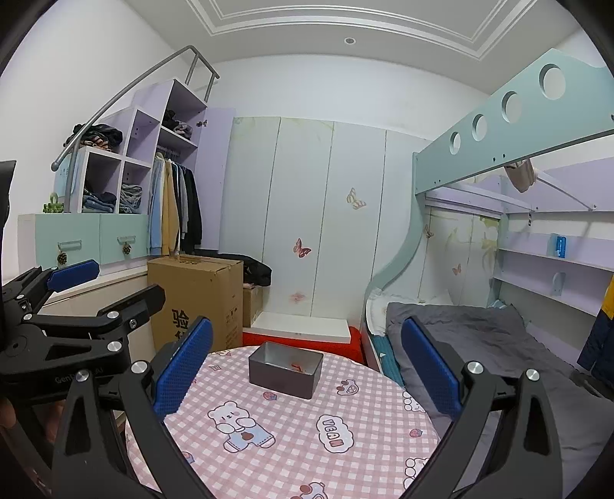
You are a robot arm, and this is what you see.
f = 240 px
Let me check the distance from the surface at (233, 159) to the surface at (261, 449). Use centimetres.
Approximately 172.9 cm
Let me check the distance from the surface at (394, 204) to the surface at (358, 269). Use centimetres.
Approximately 52.1 cm
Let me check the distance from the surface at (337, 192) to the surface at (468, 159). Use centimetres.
Approximately 92.7 cm
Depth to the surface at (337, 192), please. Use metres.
Approximately 1.587 m
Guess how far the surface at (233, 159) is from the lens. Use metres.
Approximately 1.614 m
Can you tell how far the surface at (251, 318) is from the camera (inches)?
Approximately 55.9 in
